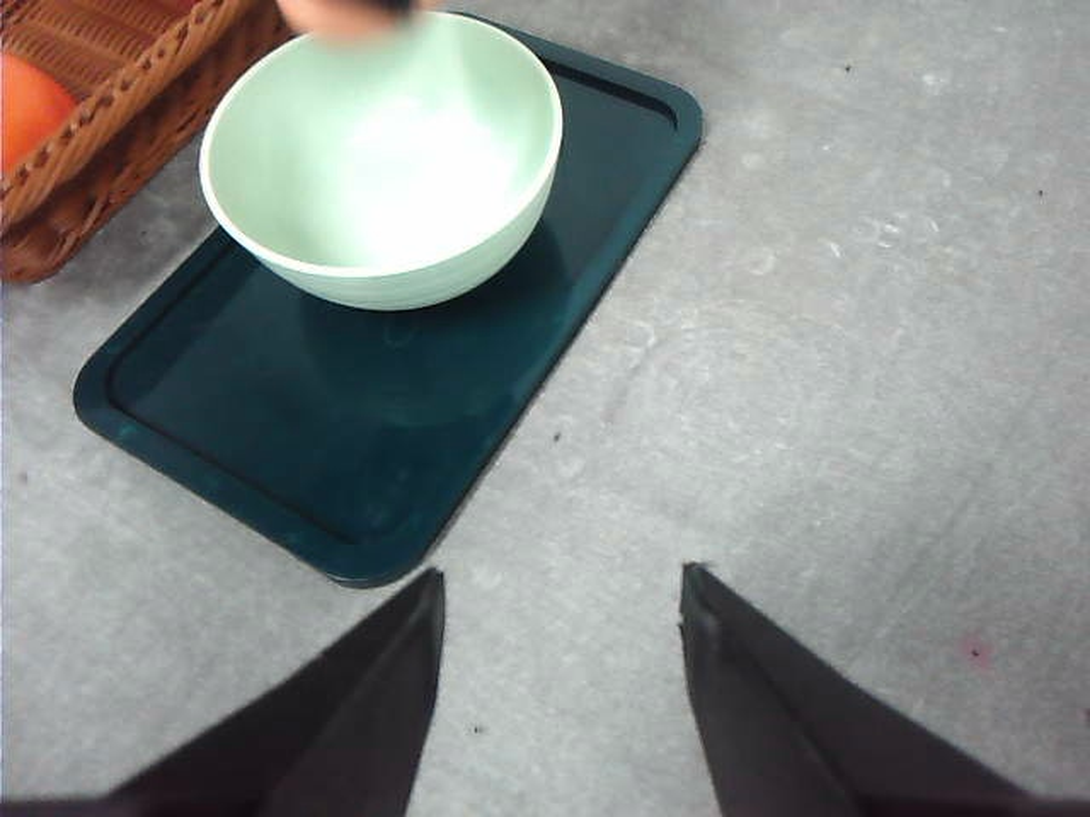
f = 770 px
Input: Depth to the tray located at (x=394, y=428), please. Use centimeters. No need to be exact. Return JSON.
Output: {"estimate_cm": 30}
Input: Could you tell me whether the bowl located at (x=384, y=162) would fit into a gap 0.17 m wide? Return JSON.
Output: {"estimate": true}
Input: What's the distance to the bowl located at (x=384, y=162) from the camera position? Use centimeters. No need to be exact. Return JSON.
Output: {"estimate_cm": 34}
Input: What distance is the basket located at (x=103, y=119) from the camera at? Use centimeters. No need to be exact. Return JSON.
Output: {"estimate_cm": 30}
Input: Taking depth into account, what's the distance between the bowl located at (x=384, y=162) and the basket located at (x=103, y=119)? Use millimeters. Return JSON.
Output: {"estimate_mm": 108}
